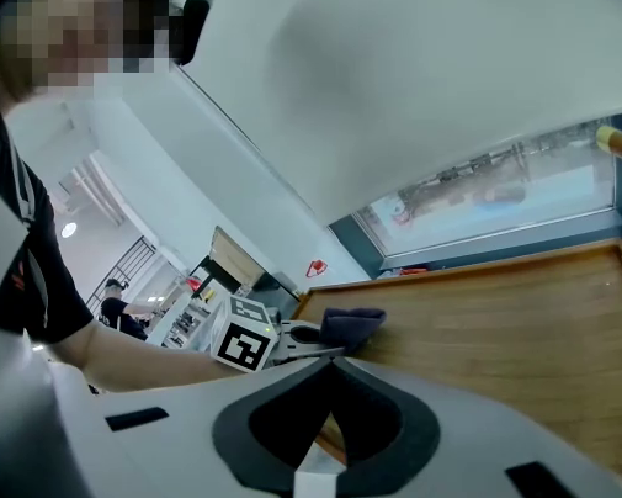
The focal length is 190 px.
Q1. Is point (x=468, y=286) further back in the scene than point (x=448, y=259)? Reply YES or NO.
A1. NO

Q2. Depth check: which is nearer the camera, point (x=477, y=354) or point (x=430, y=354)?
A2. point (x=477, y=354)

Q3. Estimate the distance from the camera to point (x=343, y=221). I need it in meters. Leave out the unit.
A3. 0.706

Q4. I need to know if point (x=383, y=160) is closer than 0.7 metres to the camera. Reply YES or NO.
A4. YES

Q5. distance from camera to point (x=306, y=327) in meters? Leave out the unit.
A5. 0.302

